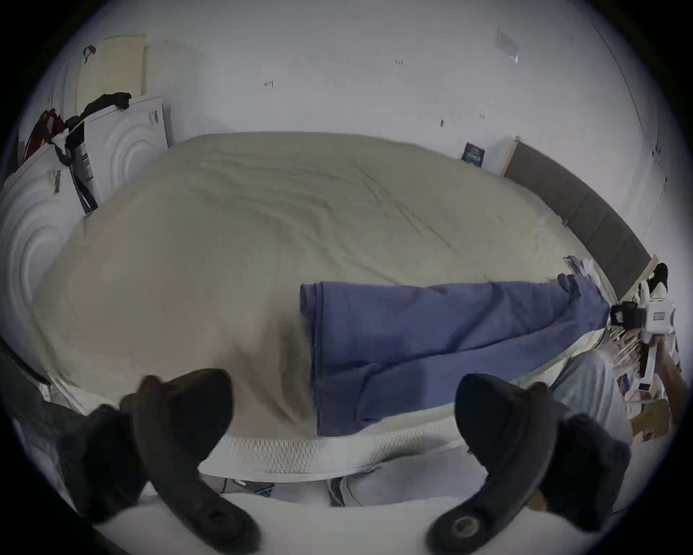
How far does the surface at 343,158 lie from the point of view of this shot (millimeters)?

511

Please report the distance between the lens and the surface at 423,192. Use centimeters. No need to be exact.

44

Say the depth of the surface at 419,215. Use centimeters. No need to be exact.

36

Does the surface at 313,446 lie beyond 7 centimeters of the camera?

Yes.

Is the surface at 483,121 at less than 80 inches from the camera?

Yes.

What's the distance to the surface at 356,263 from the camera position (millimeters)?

246

